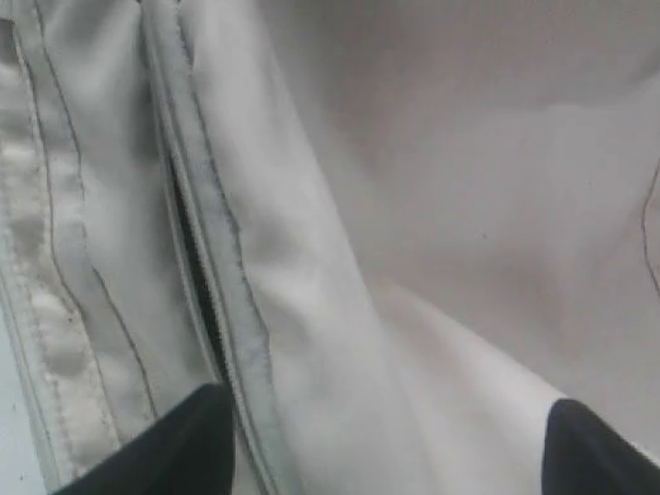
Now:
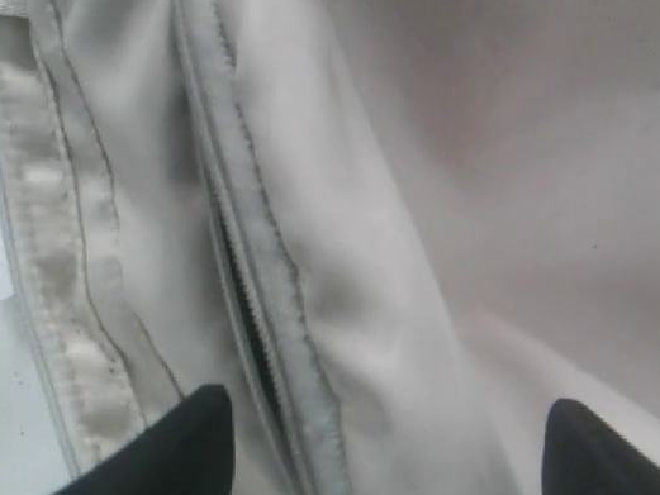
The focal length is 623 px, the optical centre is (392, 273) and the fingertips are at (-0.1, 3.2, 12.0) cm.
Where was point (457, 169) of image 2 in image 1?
[371, 166]
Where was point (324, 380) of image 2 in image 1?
[256, 313]
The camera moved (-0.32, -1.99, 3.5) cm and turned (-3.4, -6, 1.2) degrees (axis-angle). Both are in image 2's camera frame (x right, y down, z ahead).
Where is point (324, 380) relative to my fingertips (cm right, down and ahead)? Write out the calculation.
Match in image 1: (256, 313)
Lens distortion: small
Without the rotation = (256, 313) rotated by (3.4, 6, -1.2) degrees = (324, 278)
Shift in y = 278 - 380 = -102 px
Pixels from centre = 278 - 273 = 5 px
Depth = (focal length * move down - pixels from centre * move ahead) / shift = (623 * (-1.99) - 5 * 3.5) / (-102) = (-1239.77 - 17.5) / (-102) = -1257.27 / (-102) = 12.3 cm
Right of the camera = (x - centre x) * depth / focal length = (324 - 392) * 12.3 / 623 = -1.3 cm
Down from the camera = (y - centre y) * depth / focal length = (380 - 273) * 12.3 / 623 = 2.1 cm
Offset = (right, down, depth) - fingertips = (-1.3, 2.1, 12.3) - (-0.1, 3.2, 12.0) = (-1.2, -1.1, 0.3) cm
Is that point where the fingertips would close? maybe
